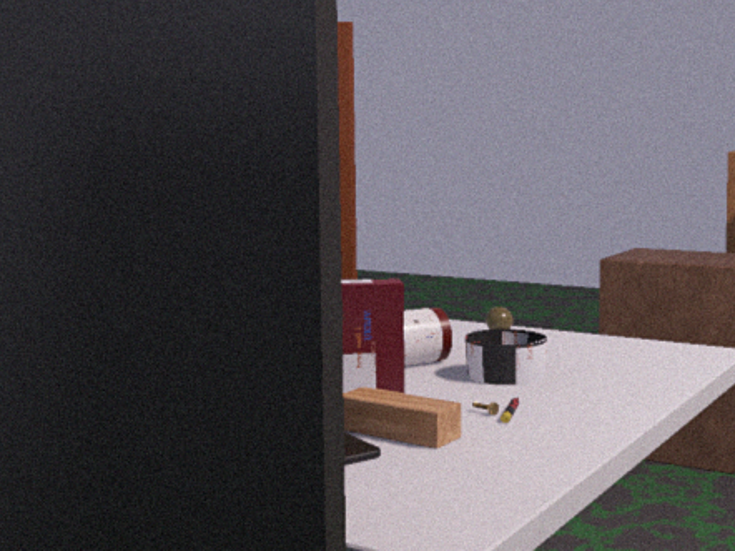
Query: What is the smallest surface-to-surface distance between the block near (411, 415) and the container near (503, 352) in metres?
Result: approximately 0.201 m
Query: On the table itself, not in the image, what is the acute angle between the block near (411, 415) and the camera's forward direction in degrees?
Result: approximately 54°
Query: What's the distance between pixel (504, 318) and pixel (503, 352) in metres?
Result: approximately 0.296 m
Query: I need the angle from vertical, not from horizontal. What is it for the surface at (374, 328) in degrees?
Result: approximately 0°
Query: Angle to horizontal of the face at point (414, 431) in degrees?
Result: approximately 90°
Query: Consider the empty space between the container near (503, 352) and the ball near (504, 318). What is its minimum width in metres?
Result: approximately 0.195 m
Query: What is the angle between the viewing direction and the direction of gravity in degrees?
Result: approximately 82°
